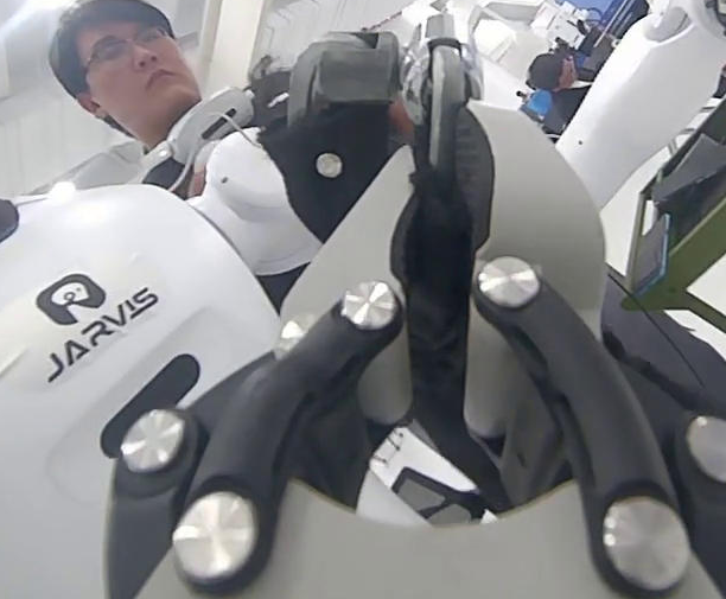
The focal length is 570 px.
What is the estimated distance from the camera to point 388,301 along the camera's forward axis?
92 mm

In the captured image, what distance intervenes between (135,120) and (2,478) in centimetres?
68.4

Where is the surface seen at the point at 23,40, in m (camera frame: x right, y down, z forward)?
(-2.675, -1.977, 4.340)

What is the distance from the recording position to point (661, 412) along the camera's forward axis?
79mm

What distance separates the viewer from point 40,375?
0.349 m

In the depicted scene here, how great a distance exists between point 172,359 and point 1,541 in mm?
120

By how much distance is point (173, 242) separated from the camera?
422 millimetres

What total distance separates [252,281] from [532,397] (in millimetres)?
391

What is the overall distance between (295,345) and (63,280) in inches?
13.07

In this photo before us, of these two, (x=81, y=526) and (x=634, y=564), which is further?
(x=81, y=526)

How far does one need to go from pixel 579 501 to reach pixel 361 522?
2.4cm

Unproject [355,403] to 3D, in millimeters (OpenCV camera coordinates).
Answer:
(-1, 15, 92)

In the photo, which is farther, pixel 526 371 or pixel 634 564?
pixel 526 371

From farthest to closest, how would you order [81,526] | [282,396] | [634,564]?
1. [81,526]
2. [282,396]
3. [634,564]

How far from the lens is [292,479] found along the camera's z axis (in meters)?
0.077

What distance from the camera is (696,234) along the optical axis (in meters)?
0.761

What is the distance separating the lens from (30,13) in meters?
4.232

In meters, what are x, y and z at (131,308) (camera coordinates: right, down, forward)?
(-0.142, 0.004, 0.380)

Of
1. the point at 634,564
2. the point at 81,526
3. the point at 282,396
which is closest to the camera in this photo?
the point at 634,564

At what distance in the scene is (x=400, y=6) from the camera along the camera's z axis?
6.079 meters

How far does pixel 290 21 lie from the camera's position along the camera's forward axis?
18.445 ft

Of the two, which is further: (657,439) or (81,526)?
(81,526)

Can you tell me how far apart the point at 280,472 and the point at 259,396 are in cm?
1.1
